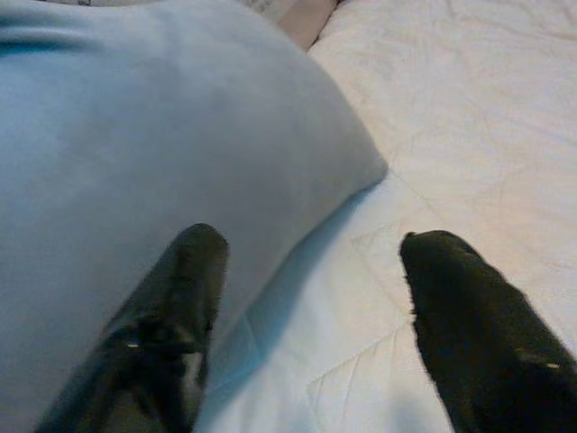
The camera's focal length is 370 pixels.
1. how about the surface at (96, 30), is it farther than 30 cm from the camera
no
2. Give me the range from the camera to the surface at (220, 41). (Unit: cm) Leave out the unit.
22.9
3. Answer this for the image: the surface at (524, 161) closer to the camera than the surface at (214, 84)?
no
